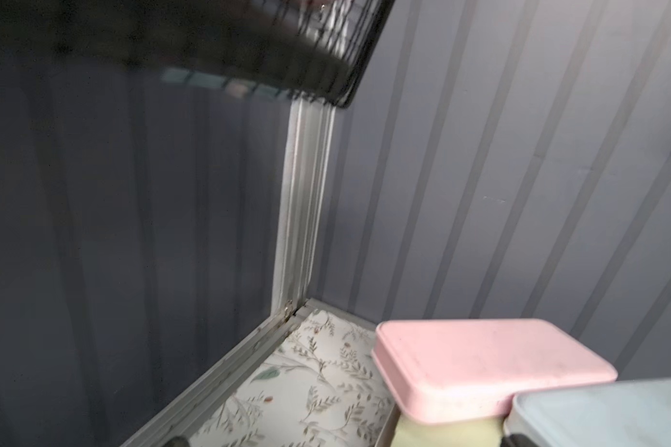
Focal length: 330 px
The actual length of the pink case @ x=454, y=367 is close to 8 inches.
The photo places the pink case @ x=454, y=367 at a depth of 9 inches.
